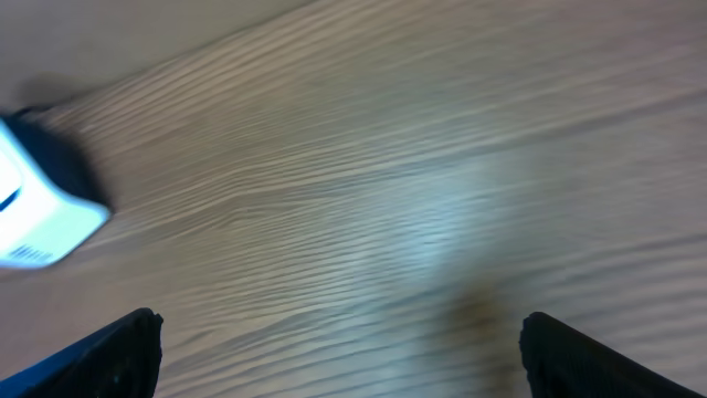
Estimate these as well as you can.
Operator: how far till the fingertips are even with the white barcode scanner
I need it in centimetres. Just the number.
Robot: 18.5
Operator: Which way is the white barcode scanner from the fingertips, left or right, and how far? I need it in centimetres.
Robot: left: 24.2
